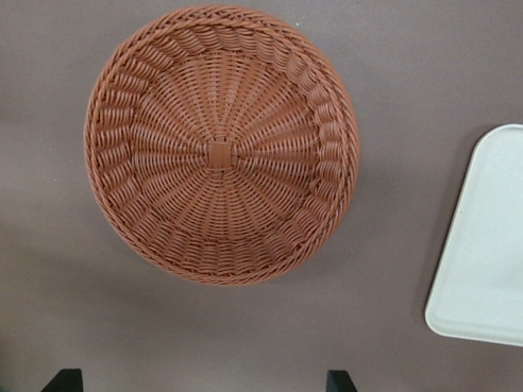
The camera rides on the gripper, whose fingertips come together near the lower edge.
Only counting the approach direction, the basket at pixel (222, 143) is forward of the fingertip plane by 13.0 inches.
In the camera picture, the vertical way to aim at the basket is up.
